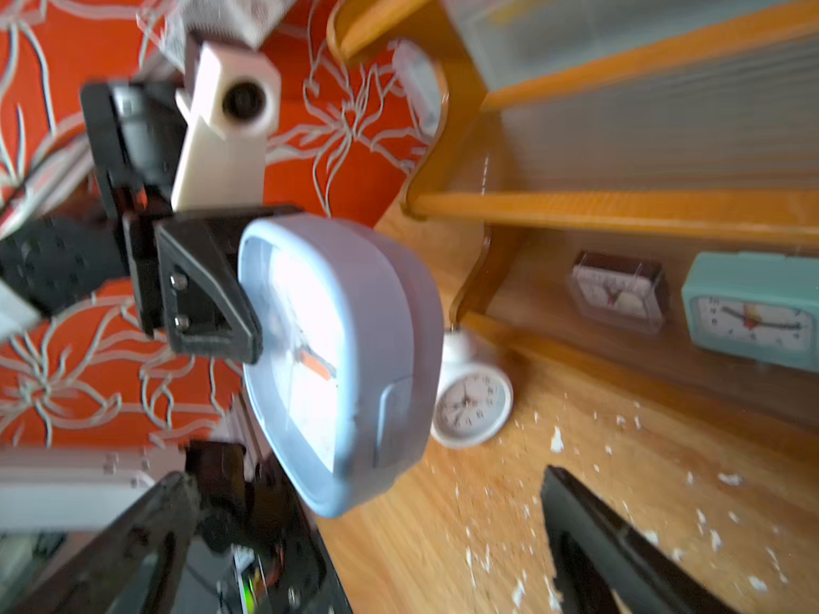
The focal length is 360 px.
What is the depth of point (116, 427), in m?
0.64
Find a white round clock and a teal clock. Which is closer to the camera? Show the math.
White round clock: pixel (474, 389), depth ≈ 31.8 cm
Teal clock: pixel (760, 300), depth ≈ 20.2 cm
Comparison: 20.2 < 31.8
Closer to the camera: teal clock
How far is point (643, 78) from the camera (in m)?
0.24
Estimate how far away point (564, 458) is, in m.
0.29
